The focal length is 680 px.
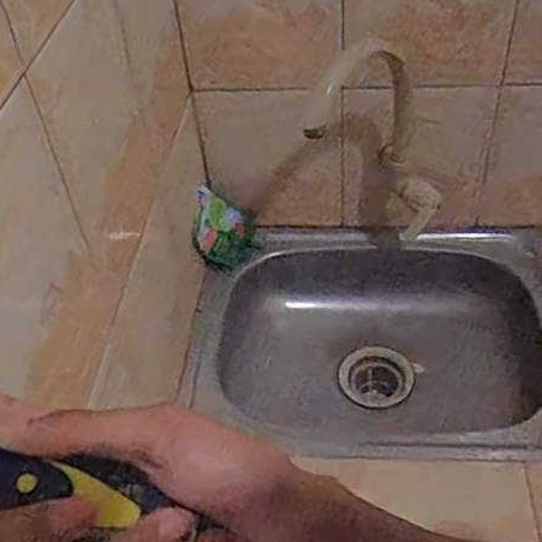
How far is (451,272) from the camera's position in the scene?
0.996 metres

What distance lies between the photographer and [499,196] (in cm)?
97.3

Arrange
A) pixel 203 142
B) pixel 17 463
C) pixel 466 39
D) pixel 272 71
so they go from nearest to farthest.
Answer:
pixel 17 463 → pixel 466 39 → pixel 272 71 → pixel 203 142

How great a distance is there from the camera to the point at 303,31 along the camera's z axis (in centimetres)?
81.9

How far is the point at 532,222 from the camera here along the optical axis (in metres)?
0.991

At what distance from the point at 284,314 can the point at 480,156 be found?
0.367 meters

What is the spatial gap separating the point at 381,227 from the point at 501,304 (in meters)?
0.207

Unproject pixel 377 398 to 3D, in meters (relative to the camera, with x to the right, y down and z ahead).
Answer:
(0.158, 0.188, 1.006)

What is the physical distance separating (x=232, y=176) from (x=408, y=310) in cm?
33.1

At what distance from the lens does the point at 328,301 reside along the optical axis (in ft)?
3.417

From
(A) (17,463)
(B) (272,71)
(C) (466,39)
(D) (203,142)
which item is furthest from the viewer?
(D) (203,142)

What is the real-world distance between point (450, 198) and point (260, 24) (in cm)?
37.1

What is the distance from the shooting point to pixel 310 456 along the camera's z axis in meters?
0.755

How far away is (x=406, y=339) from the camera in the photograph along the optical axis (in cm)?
104.0

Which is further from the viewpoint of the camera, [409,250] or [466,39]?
[409,250]

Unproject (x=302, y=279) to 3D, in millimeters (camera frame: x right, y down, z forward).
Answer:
(47, 13, 1035)

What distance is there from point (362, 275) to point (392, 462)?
0.344 meters

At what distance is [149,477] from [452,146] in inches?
30.25

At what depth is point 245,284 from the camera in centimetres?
103.1

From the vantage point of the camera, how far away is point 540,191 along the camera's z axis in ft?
3.153

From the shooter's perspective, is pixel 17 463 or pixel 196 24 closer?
pixel 17 463

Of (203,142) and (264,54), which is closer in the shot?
(264,54)

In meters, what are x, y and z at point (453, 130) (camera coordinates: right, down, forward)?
(0.244, -0.188, 0.906)
